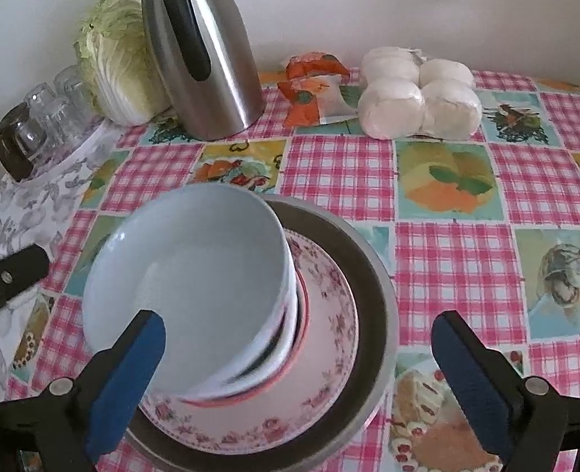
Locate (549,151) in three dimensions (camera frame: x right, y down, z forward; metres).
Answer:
(0.330, -0.102, 0.341)

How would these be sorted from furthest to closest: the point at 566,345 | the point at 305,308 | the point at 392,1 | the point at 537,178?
the point at 392,1 > the point at 537,178 > the point at 566,345 > the point at 305,308

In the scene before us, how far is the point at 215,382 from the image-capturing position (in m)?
0.134

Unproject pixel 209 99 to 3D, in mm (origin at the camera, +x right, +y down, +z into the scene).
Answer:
(-103, -173, 408)

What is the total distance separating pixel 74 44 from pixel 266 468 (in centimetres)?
53.4

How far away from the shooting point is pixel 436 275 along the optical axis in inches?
11.50

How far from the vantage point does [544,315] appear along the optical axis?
0.246 m

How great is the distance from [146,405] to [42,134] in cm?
58.1

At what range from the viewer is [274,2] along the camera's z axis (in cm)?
45.8

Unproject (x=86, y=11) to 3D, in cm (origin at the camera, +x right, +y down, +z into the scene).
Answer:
(-39.1, -41.8, 46.9)

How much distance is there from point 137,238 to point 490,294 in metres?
0.285

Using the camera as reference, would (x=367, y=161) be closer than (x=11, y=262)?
No

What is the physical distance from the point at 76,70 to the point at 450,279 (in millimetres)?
718

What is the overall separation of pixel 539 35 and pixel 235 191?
581 millimetres

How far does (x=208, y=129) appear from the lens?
44.4cm

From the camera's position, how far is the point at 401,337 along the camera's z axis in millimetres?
269

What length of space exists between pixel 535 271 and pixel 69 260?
52.9 cm

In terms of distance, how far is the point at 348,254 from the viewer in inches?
10.18

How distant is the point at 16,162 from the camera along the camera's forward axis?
0.464m

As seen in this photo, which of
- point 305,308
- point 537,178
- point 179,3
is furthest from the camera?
point 537,178

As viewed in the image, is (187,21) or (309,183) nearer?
(187,21)

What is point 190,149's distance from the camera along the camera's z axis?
45.4 centimetres

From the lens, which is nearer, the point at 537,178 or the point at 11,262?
the point at 11,262
